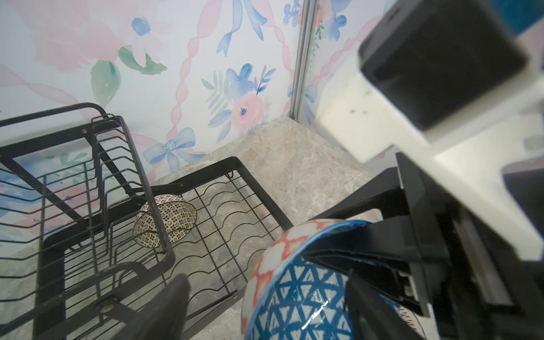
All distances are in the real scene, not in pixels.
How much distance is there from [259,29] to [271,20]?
0.046 m

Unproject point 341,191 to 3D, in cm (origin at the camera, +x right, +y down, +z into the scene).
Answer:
(21.5, 4.7, 55.2)

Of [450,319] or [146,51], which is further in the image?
[146,51]

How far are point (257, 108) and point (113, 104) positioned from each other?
0.410 meters

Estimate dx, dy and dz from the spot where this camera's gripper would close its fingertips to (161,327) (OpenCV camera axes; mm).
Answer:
(-39, 2, -24)

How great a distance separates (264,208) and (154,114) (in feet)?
1.129

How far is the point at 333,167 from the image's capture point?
613 millimetres

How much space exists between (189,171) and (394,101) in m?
0.586

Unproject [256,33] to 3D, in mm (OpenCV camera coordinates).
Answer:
(-31, -367, 532)

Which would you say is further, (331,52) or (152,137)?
(331,52)

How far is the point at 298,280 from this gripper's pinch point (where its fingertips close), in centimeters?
7.2

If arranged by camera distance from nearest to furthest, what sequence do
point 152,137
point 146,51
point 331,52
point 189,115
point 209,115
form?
point 146,51 < point 152,137 < point 189,115 < point 209,115 < point 331,52

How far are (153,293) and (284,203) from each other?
13.04 inches

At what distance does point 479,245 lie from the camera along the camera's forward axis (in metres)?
0.077

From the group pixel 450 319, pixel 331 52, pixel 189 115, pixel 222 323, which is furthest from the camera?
pixel 331 52

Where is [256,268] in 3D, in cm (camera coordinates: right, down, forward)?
(-0.6, 5.1, 11.1)

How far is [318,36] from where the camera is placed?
0.626m

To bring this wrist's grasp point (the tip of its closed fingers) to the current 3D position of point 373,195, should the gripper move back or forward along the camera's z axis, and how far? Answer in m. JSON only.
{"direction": "forward", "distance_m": 0.025}

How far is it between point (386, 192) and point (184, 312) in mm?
124

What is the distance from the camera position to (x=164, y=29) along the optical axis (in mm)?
392

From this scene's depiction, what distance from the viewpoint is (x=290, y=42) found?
0.627 metres

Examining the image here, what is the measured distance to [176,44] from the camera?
419mm

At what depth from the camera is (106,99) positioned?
0.386 m

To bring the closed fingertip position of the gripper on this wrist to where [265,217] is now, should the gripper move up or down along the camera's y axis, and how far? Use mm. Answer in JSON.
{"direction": "down", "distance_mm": 46}

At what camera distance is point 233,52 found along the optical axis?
51.7 cm

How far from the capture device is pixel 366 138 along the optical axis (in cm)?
6.5

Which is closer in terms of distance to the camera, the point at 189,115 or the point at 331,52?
the point at 189,115
